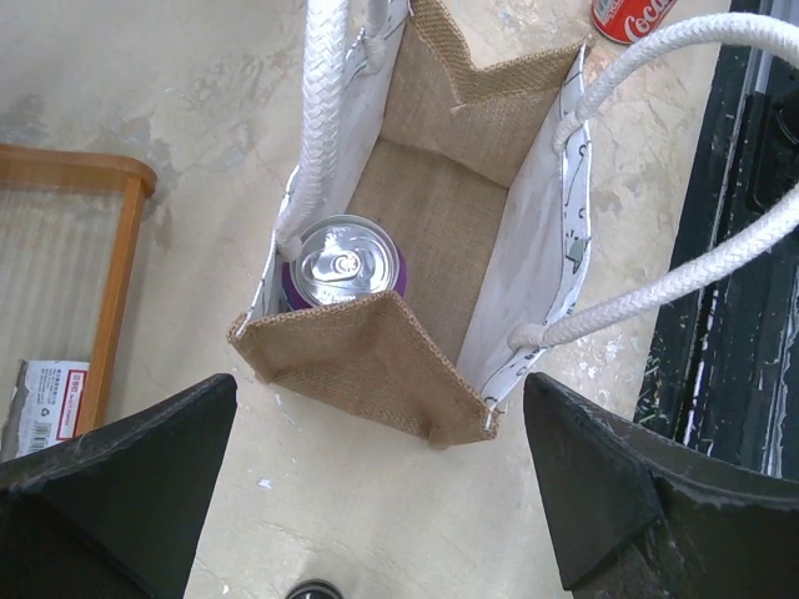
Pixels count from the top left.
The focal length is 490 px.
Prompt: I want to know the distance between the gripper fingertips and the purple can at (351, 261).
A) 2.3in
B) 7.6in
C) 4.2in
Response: C

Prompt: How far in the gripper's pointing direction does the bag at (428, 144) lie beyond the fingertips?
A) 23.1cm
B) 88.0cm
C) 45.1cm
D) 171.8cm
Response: A

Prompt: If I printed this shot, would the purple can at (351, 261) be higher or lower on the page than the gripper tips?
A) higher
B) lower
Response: A

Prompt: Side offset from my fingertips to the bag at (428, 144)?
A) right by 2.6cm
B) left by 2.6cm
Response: A

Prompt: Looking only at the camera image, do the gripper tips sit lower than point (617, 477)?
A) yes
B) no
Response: B

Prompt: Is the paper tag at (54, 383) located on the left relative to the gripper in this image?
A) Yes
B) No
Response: A

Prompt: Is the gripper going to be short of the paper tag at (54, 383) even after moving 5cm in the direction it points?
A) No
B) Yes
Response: B

